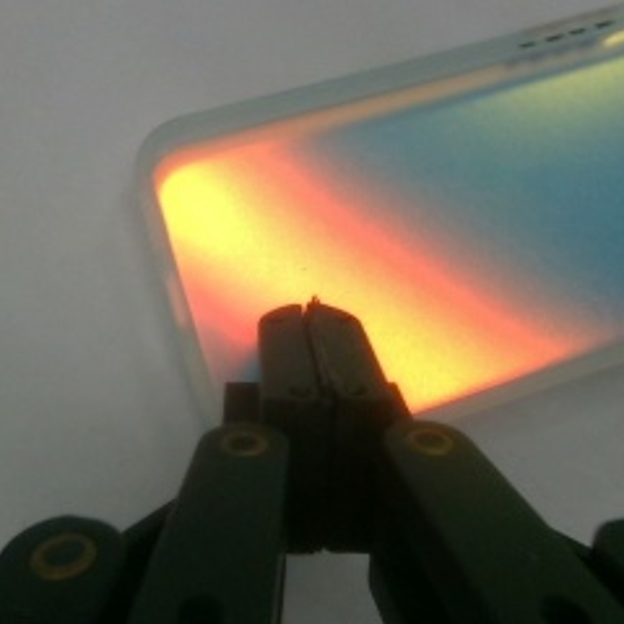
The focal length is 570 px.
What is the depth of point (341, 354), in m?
0.092
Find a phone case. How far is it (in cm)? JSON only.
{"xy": [490, 191], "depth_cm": 15.0}
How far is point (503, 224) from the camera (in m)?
0.149
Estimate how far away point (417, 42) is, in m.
0.156
